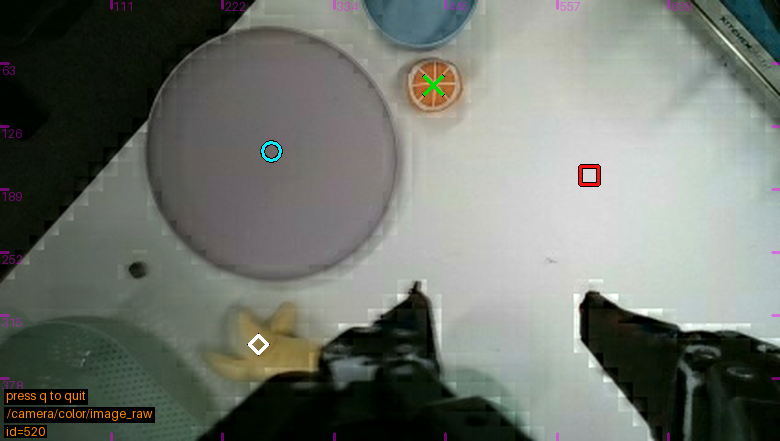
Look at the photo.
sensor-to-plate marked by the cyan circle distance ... 48.5 cm
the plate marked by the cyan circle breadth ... 21.0 cm
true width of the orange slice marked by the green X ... 4.6 cm
